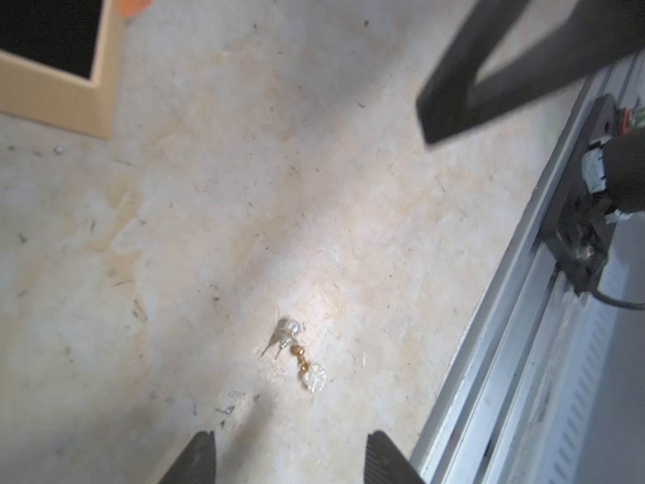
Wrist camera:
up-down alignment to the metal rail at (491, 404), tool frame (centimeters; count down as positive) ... 6.9
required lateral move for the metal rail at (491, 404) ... right
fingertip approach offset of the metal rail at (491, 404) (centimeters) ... 7.1
